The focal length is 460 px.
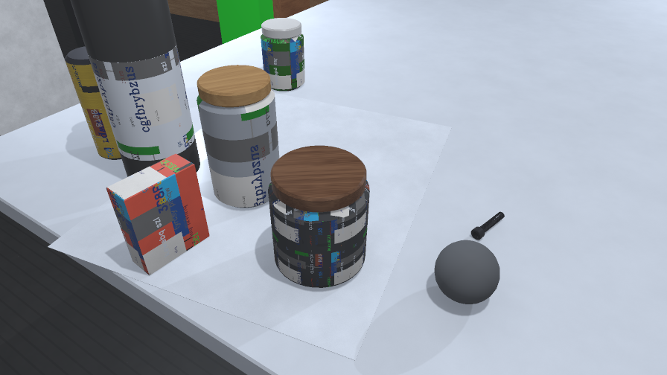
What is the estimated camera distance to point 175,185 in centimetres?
41.4

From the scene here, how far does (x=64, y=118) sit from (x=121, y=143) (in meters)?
0.24

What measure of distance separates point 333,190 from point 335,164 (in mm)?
38

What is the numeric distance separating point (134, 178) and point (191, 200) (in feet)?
0.18

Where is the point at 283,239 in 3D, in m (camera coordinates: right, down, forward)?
(-0.043, 0.045, 0.395)

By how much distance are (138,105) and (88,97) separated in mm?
103

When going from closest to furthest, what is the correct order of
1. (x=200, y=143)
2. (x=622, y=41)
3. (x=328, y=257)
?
(x=328, y=257) → (x=200, y=143) → (x=622, y=41)

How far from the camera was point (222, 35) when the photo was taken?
2.71 metres

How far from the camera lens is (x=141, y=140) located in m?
0.50

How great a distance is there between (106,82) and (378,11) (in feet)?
2.65

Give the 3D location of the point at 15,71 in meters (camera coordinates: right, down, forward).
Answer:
(-1.479, -0.542, 2.128)

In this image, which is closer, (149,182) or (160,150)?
(149,182)

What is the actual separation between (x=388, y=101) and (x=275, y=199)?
40.0cm

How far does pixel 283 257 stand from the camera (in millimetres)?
409

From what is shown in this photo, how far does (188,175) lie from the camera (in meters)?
0.42

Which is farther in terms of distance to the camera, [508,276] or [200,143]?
[200,143]

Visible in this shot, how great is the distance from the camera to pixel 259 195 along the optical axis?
502mm

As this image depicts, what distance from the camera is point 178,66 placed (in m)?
0.49

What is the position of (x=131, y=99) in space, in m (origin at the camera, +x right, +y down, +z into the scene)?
(-0.208, -0.091, 0.472)

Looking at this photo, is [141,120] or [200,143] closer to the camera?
[141,120]

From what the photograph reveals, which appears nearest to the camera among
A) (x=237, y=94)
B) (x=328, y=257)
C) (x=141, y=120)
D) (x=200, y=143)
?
(x=328, y=257)

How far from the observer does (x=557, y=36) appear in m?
0.98

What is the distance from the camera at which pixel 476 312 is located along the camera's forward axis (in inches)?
15.83
